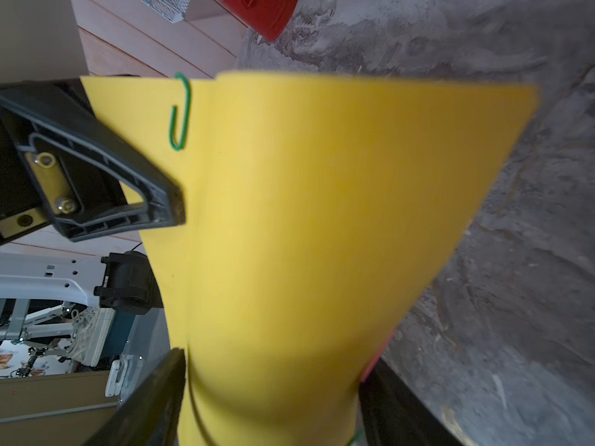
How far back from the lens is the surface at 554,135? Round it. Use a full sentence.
The camera is separated from the surface at 554,135 by 15 centimetres.

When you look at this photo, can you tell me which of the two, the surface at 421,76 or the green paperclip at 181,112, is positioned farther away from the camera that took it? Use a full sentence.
Between the surface at 421,76 and the green paperclip at 181,112, the object deeper in the scene is the surface at 421,76.

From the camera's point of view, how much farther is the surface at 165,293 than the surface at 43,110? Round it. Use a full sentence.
The depth of the surface at 165,293 minus the depth of the surface at 43,110 comes out to 3 centimetres.

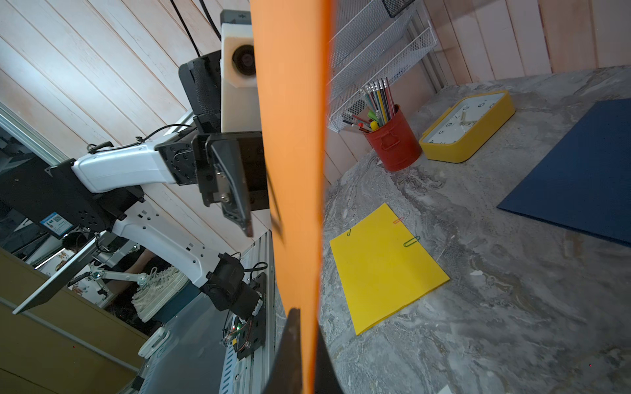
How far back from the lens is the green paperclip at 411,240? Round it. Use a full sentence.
The camera is separated from the green paperclip at 411,240 by 37 centimetres.

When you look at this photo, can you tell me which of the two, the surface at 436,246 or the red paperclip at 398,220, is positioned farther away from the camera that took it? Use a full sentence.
Between the surface at 436,246 and the red paperclip at 398,220, the object deeper in the scene is the red paperclip at 398,220.

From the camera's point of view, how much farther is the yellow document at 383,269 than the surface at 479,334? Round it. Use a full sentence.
The depth of the yellow document at 383,269 minus the depth of the surface at 479,334 comes out to 14 centimetres.

